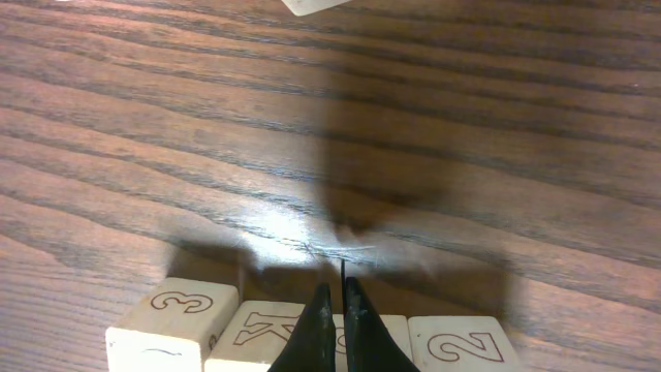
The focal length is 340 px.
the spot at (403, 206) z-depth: 4 in
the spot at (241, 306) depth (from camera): 5 in
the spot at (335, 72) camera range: 4 in
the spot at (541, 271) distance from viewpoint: 4 in
